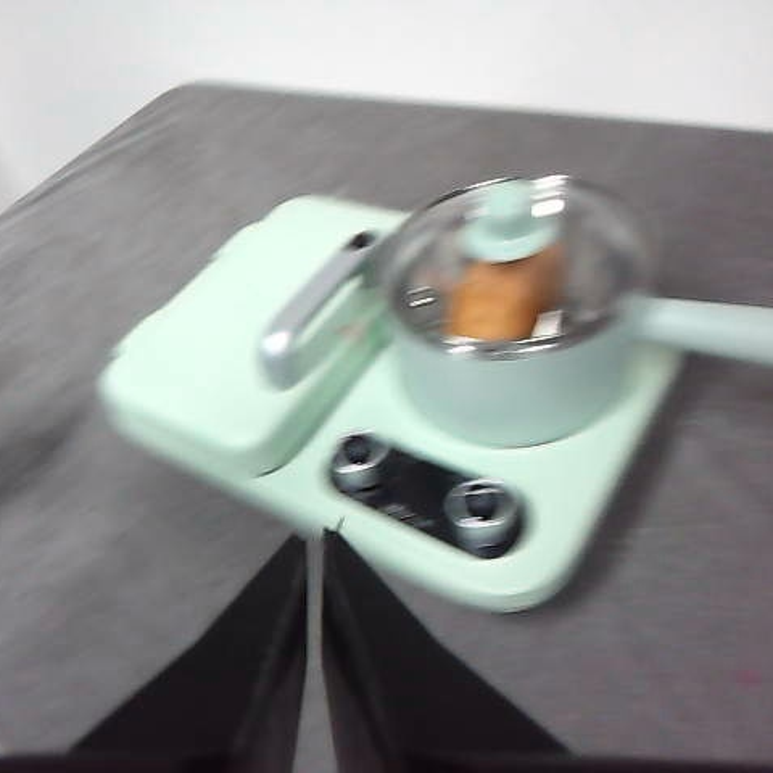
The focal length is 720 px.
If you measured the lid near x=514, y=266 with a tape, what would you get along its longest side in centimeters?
14.9 centimetres

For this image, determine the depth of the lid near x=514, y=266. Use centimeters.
43.0 centimetres

